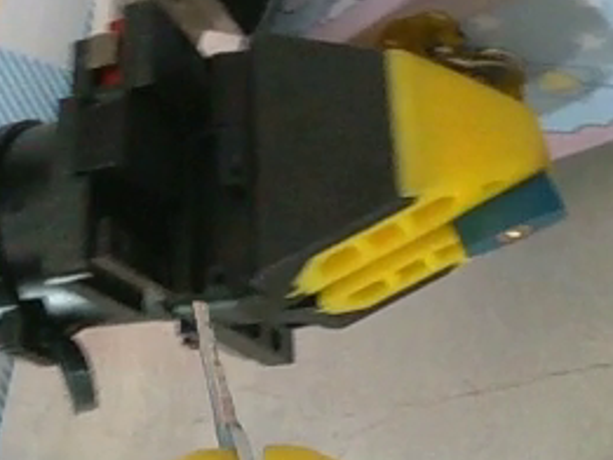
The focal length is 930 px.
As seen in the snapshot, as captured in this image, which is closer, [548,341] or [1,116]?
[548,341]

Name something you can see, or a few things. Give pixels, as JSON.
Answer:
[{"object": "key", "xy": [219, 400]}]

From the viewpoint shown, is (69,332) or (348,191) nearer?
(348,191)

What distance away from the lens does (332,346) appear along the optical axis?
37.1 cm

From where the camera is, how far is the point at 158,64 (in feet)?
0.664

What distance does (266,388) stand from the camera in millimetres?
405

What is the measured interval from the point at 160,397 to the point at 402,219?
0.319m

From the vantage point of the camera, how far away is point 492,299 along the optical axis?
303mm

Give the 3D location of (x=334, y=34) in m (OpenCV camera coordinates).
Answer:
(0.007, -0.050, 0.232)

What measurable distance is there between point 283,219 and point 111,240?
36mm

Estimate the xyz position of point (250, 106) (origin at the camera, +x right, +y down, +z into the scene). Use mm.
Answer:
(-13, -29, 213)

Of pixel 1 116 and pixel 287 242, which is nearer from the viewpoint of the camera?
pixel 287 242

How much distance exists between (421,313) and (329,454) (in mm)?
68

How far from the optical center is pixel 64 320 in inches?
9.16

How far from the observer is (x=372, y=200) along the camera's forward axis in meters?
0.193

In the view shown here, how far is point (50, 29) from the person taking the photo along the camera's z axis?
860 millimetres

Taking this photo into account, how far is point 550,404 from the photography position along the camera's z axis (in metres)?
0.274

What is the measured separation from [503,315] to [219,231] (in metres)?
0.122
